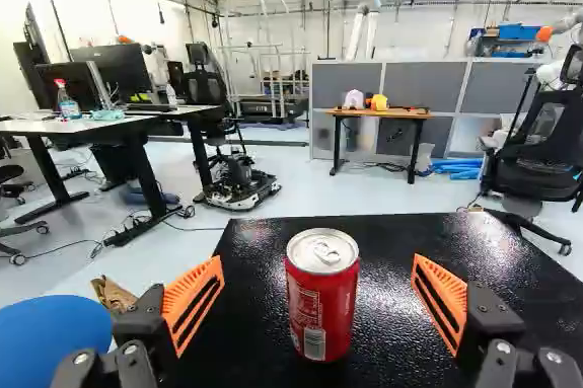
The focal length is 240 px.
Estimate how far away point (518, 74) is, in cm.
238.1
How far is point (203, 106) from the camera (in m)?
2.00
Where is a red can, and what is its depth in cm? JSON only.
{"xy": [315, 312], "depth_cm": 18.1}
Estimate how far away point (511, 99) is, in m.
2.52
